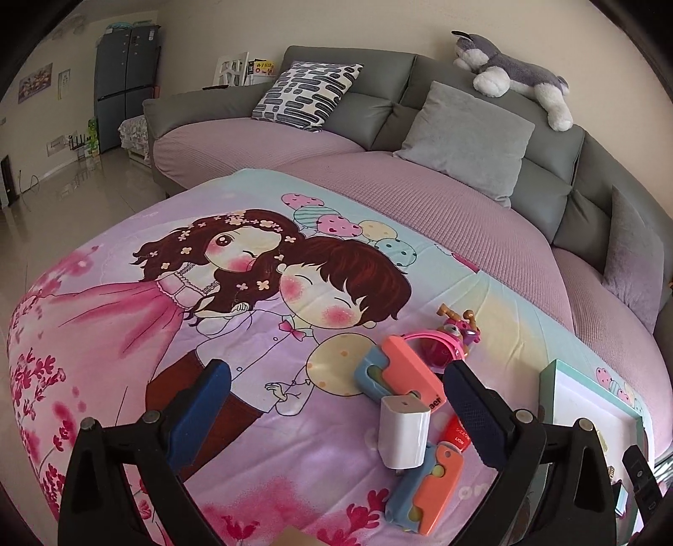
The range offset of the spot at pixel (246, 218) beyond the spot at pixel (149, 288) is 100 millimetres.
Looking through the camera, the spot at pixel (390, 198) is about 481 millimetres away.
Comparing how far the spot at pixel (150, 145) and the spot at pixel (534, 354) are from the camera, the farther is the spot at pixel (150, 145).
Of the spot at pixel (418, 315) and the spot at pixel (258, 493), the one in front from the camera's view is the spot at pixel (258, 493).
